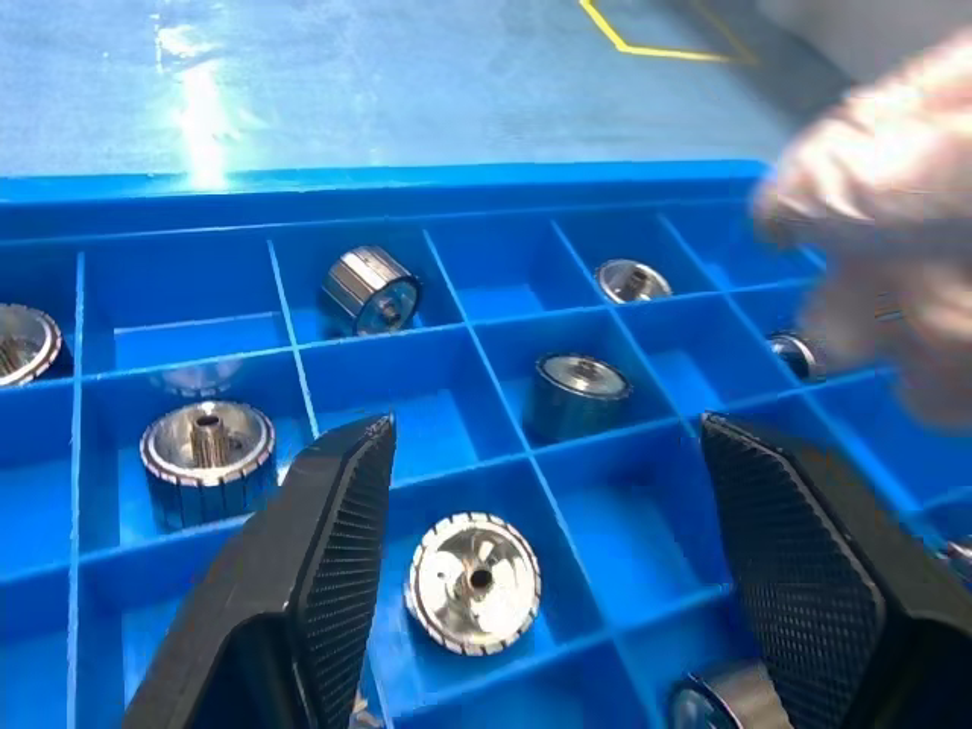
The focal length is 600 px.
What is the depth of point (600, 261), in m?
0.269
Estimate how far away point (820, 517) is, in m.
0.070
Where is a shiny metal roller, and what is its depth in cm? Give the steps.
Pixel: (372, 289)
Endpoints: (332, 306), (411, 275)
Span in the image = √((411 − 332)² + (306 − 275)²) = 85 px
True span ≈ 2.9 cm
Distance = focal length × true span ÷ span in the image = 600 × 2.9 ÷ 85 = 20.5 cm
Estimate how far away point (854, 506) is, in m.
0.070
